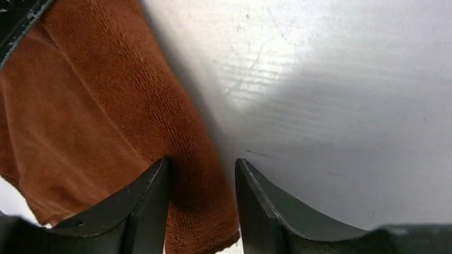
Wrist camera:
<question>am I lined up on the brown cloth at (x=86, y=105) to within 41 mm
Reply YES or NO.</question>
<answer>NO</answer>
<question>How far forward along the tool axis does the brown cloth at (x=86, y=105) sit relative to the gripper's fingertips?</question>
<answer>Around 0.051 m to go.</answer>
